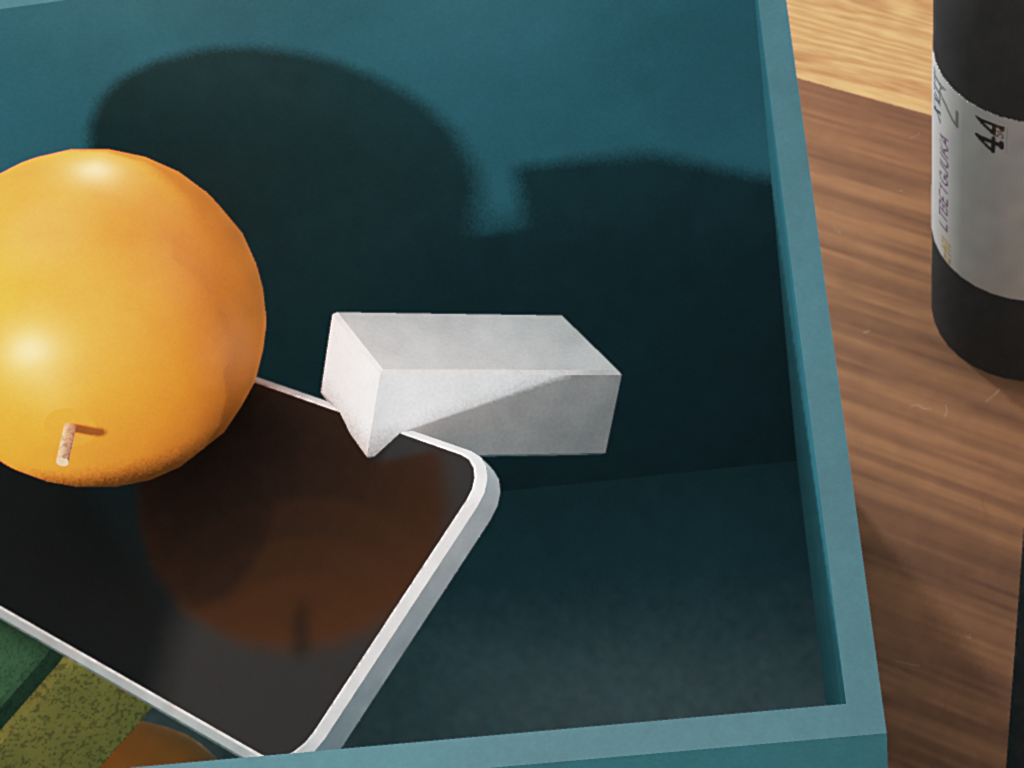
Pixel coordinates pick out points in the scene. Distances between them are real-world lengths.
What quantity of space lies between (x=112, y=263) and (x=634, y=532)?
9.28 inches

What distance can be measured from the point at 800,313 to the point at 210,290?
0.126 metres

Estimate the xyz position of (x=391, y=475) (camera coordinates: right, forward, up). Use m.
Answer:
(-0.025, 0.427, -0.019)

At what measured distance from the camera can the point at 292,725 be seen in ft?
1.311

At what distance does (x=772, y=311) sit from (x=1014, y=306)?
0.276 ft

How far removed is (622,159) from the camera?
19.90 inches

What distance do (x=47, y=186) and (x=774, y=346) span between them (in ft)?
0.731

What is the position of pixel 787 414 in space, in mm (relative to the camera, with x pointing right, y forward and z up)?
(79, 596, -9)

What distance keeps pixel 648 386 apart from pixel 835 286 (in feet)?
0.332

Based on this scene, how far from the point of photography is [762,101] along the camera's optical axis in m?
0.490

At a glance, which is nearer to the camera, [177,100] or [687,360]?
[177,100]

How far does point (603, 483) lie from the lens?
622 mm

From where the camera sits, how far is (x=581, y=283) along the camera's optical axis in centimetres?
54.5

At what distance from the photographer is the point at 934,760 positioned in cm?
55.8

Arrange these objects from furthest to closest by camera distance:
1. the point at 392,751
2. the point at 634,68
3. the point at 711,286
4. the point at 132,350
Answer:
1. the point at 711,286
2. the point at 634,68
3. the point at 132,350
4. the point at 392,751

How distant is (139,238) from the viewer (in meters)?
0.421

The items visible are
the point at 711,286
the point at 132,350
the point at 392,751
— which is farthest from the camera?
the point at 711,286

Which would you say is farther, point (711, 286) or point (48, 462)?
point (711, 286)

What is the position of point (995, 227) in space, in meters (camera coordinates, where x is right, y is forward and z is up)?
(0.133, 0.570, 0.043)

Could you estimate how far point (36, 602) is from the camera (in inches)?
18.35

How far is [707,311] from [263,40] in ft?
0.493

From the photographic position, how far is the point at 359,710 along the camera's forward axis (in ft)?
1.312

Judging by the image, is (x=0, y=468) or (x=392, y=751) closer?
(x=392, y=751)
